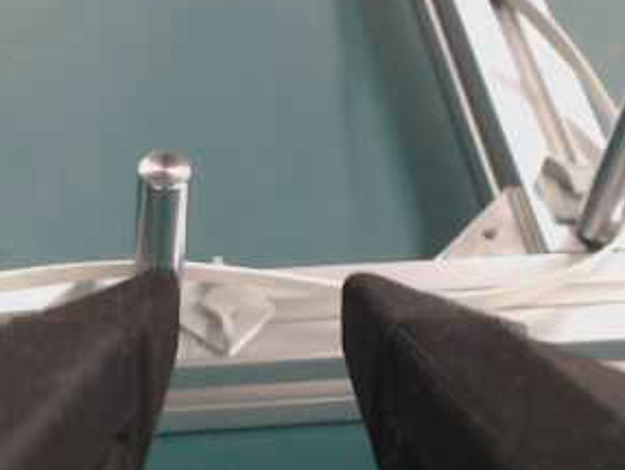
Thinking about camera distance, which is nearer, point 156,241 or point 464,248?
point 156,241

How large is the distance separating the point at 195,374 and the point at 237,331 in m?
0.015

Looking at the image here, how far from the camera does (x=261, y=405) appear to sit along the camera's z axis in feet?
1.176

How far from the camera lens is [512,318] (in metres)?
0.369

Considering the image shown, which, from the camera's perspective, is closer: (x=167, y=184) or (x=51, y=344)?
(x=51, y=344)

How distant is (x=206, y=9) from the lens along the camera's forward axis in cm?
47.9

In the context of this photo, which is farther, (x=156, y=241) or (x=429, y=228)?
(x=429, y=228)

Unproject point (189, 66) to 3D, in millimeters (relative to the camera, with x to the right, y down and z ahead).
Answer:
(-41, -55, 457)

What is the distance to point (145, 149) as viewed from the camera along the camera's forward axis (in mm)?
428

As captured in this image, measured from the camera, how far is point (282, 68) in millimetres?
462

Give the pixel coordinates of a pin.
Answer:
(164, 197)

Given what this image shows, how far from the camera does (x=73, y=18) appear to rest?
1.533ft

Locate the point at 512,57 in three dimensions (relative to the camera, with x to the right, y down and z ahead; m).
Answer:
(0.064, -0.056, 0.449)

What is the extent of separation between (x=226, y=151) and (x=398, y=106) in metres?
0.063

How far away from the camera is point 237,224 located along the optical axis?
1.353ft

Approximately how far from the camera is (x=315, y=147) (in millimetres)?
439

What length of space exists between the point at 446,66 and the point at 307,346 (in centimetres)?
14.4

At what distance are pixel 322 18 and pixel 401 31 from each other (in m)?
0.027
